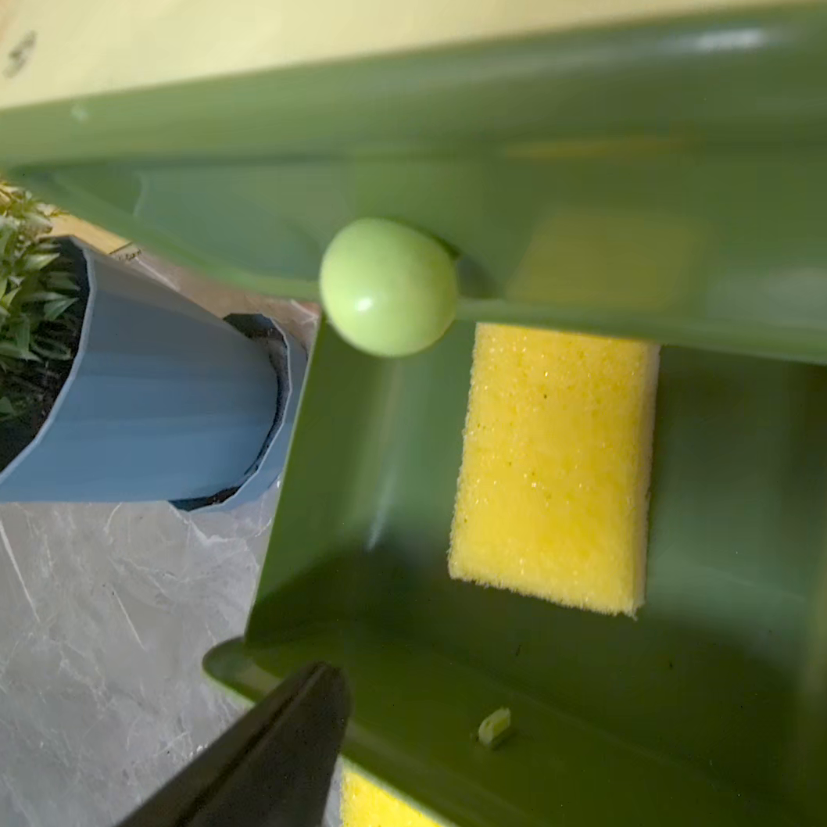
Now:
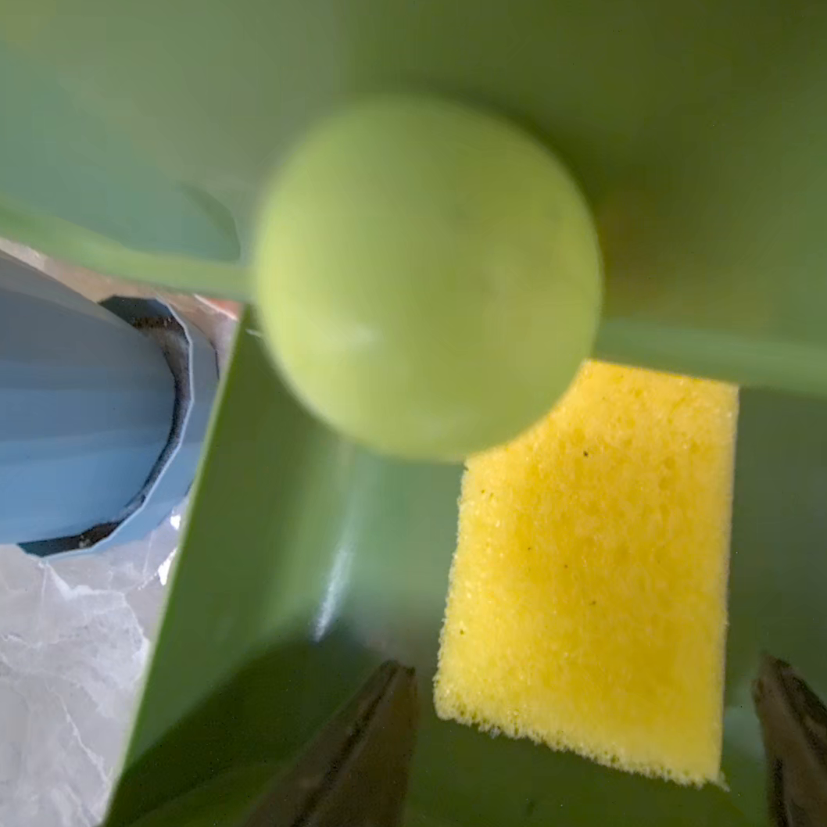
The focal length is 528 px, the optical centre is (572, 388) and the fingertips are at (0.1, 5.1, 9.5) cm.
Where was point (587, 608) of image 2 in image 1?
[545, 500]
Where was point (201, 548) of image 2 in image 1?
[306, 463]
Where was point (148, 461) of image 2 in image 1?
[260, 438]
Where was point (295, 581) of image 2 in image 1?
[359, 499]
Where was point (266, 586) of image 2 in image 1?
[340, 498]
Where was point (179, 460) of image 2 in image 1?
[281, 436]
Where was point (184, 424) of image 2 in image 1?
[284, 409]
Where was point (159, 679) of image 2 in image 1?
[275, 550]
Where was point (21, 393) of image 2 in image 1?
[179, 383]
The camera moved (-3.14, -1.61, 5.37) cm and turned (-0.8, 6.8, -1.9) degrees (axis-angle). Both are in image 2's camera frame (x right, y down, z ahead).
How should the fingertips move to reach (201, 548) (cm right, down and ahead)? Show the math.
In image 1: (306, 463)
Lens distortion: small
Without the rotation = (306, 463) rotated by (0.8, -6.8, 1.9) degrees = (220, 450)
Shift in y = 450 - 548 = -98 px
Pixels from centre = 450 - 388 = 62 px
Depth = (focal length * move down - pixels from centre * move ahead) / shift = (528 * (-1.61) - 62 * 5.37) / (-98) = (-850.08 - 332.94) / (-98) = -1183.02 / (-98) = 12.1 cm
Right of the camera ~ -8.6 cm
Down from the camera ~ 3.4 cm
From the fingertips = (right, down, depth) - fingertips = (-8.6, 3.4, 12.1) - (0.1, 5.1, 9.5) = (-8.7, -1.7, 2.6) cm
If I closed now, would that point be between the fingertips? no
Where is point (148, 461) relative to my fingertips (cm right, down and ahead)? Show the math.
In image 1: (260, 438)
Lens distortion: small
Without the rotation = (260, 438) rotated by (0.8, -6.8, 1.9) degrees = (168, 422)
Shift in y = 422 - 461 = -39 px
Pixels from centre = 422 - 388 = 34 px
Depth = (focal length * move down - pixels from centre * move ahead) / shift = (528 * (-1.61) - 34 * 5.37) / (-39) = (-850.08 - 182.58) / (-39) = -1032.66 / (-39) = 26.5 cm
Right of the camera ~ -21.4 cm
Down from the camera ~ 3.4 cm
From the fingertips = (right, down, depth) - fingertips = (-21.4, 3.4, 26.5) - (0.1, 5.1, 9.5) = (-21.5, -1.7, 17.0) cm
If I closed now, would that point be between the fingertips? no
